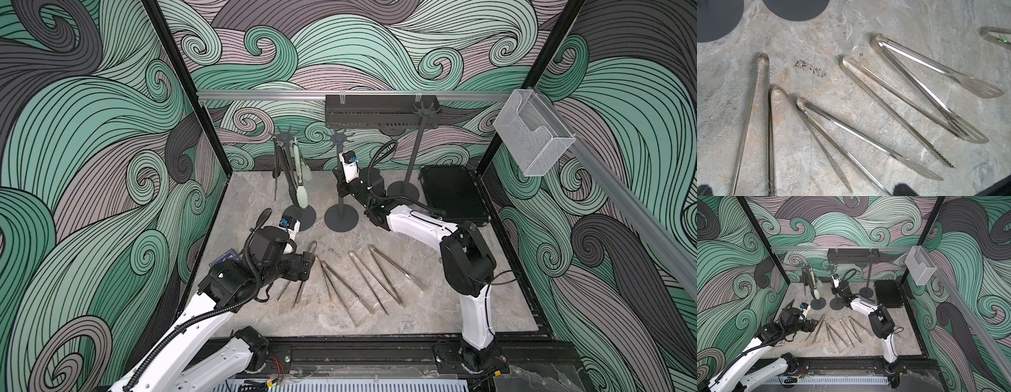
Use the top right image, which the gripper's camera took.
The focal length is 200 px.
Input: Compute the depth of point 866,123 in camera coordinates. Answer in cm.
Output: 36.4 cm
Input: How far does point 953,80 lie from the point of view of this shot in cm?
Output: 45.1 cm
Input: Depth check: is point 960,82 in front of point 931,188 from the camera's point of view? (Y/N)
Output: N
